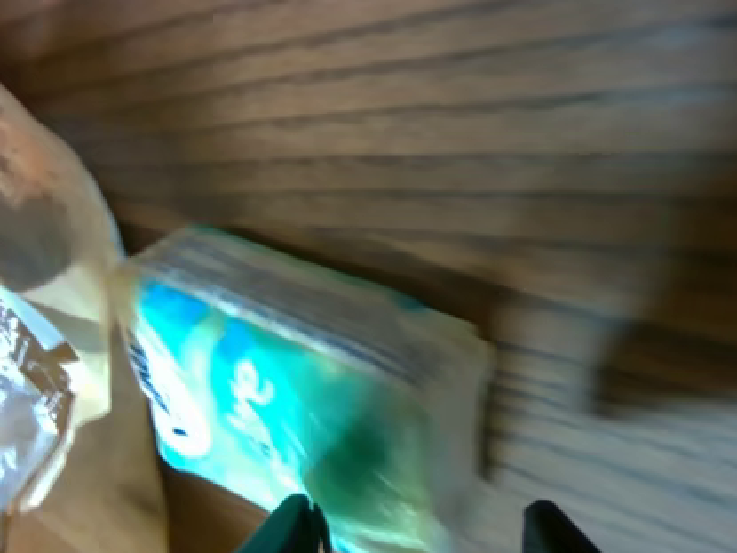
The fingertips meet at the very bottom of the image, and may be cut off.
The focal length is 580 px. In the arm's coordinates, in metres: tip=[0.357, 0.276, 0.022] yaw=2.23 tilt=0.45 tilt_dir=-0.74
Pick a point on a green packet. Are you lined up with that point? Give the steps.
Green packet: at (311, 376)
Spot straight below the gripper: (441, 518)
Gap right in the picture ≈ -0.021 m
Gap up in the picture ≈ 0.024 m
Picture right, in the arm's axes = (cos(yaw), sin(yaw)) = (cos(2.23), sin(2.23)) = (-0.612, 0.790)
Picture up, in the arm's axes = (-sin(yaw), cos(yaw)) = (-0.790, -0.612)
Move = gap right × picture right + gap up × picture up = -0.021 × (-0.612, 0.790) + 0.024 × (-0.790, -0.612) = (-0.006, -0.031) m
Target = tip + move = (0.357, 0.276) + (-0.006, -0.031) = (0.351, 0.245) m
Distance to move = √((-0.006)² + (-0.031)²) = 0.032 m
Lined up (within 0.02 m)? 0.032 ≥ 0.02, so no
